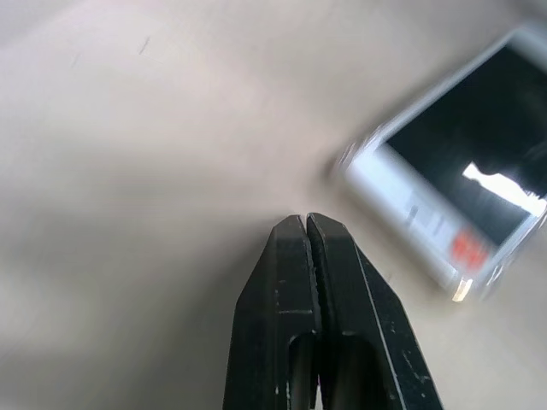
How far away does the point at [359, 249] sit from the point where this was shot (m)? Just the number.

0.076

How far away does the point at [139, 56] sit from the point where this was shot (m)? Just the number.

0.130

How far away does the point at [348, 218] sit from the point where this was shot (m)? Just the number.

0.108

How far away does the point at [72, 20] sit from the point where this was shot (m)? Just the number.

0.135

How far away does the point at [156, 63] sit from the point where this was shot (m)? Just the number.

0.129

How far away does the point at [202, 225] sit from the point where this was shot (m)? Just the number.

0.100

